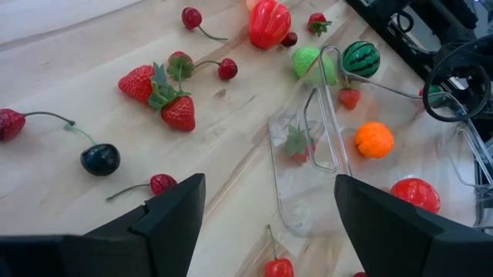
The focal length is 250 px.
**Does `assert z(the dark cherry seen at (100, 157)) >= z(the red cherry seen at (190, 15))` pass, with z the distance along the camera's optical axis?**
no

**To crop the red strawberry seen at (134, 84) out of the photo while keeping the dark cherry seen at (100, 157), which edge should you trim from: bottom or top?**
top

**Imagine wiping the image blank with a sideways stroke beginning at the right border. Does the red strawberry seen at (134, 84) vanish ahead of the centre point?**
no

**Suppose the image is rotated so its left edge becomes the top edge. Would the dark cherry seen at (100, 157) be above or below the red cherry seen at (190, 15)?**
above

**Once the image is turned upside down by a half-turn rotation, is the dark cherry seen at (100, 157) on the left or right of the red cherry seen at (190, 15)?**
right

